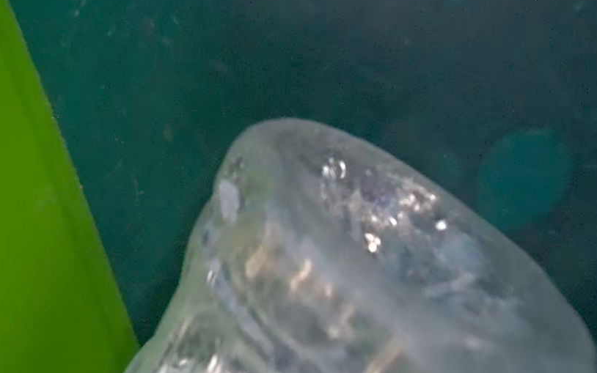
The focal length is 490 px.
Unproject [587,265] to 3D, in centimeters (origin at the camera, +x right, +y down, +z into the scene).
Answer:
(5.2, 1.4, 9.9)

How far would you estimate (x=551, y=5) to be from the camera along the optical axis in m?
0.100

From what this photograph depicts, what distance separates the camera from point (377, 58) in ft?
0.382

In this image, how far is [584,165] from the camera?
0.322 ft

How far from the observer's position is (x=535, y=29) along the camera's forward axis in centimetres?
10.1

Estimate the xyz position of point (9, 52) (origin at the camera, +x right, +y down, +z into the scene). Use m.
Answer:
(-0.109, -0.047, 0.177)

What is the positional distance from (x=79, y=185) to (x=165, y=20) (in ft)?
0.218

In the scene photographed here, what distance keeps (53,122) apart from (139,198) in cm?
5.1

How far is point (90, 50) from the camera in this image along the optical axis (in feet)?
0.550

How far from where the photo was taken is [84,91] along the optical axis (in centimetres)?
17.1

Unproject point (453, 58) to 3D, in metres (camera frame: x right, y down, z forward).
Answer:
(0.030, -0.023, 0.109)

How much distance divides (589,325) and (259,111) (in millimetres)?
85

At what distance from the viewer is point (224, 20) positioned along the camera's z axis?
138mm

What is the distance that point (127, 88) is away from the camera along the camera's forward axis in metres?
0.160

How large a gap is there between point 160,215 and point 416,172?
83mm

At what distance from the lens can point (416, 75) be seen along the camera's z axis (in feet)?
0.369
